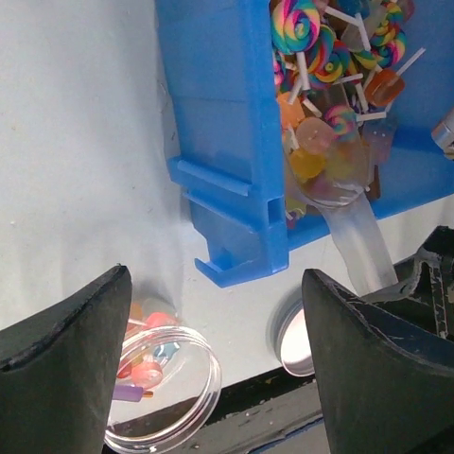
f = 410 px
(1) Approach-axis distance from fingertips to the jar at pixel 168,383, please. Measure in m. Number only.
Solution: 0.030
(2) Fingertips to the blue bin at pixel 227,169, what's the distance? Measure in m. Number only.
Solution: 0.073
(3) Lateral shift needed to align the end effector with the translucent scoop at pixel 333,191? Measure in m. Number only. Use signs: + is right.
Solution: +0.072
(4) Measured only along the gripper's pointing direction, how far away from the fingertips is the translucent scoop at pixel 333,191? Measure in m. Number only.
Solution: 0.095
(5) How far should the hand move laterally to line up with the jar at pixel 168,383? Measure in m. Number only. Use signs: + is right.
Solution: -0.039
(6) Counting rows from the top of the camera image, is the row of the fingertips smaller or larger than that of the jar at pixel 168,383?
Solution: smaller
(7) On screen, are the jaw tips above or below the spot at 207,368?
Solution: above
